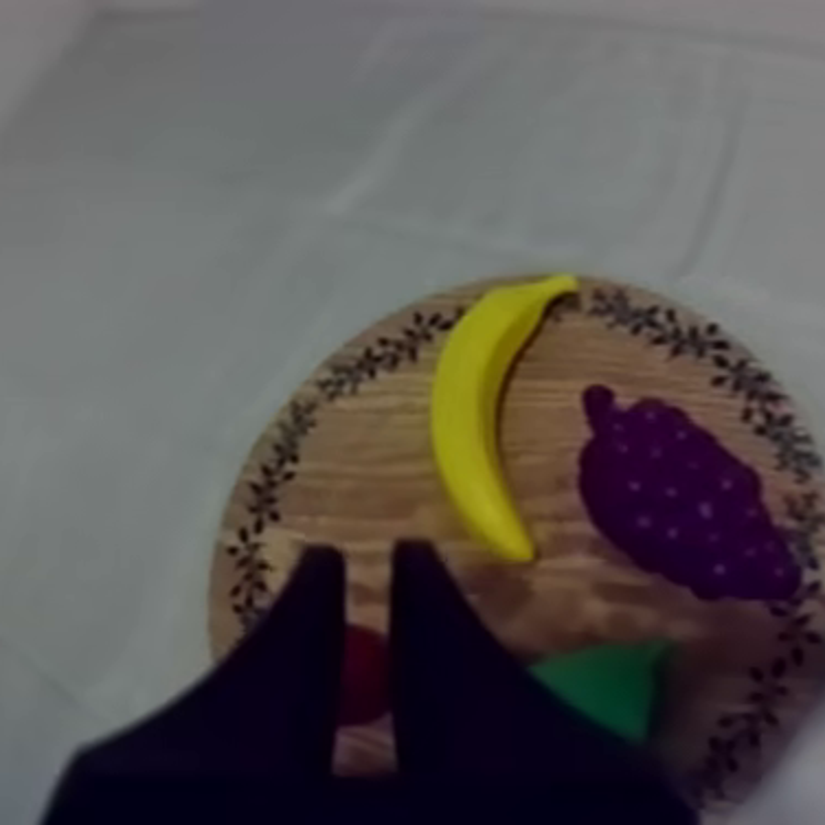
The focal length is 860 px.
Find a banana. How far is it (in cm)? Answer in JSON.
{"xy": [486, 343], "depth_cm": 41.6}
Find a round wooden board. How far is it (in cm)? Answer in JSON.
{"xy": [336, 488], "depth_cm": 44.0}
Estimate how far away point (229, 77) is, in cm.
64.2
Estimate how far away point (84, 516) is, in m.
0.488
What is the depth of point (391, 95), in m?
0.567
